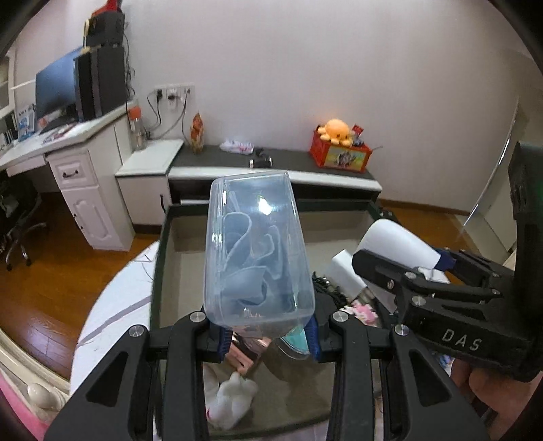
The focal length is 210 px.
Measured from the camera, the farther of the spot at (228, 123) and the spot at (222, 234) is the spot at (228, 123).
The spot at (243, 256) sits 84 millimeters from the camera.
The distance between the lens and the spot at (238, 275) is 80 millimeters.
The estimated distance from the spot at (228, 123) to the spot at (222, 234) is 1178 millimeters.
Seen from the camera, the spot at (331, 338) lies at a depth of 70 millimeters.
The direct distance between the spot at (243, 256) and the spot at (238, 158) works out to 1043 millimeters.
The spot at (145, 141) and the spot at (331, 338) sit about 1296 millimeters from each other.
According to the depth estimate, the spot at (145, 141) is 1005 millimeters from the camera.
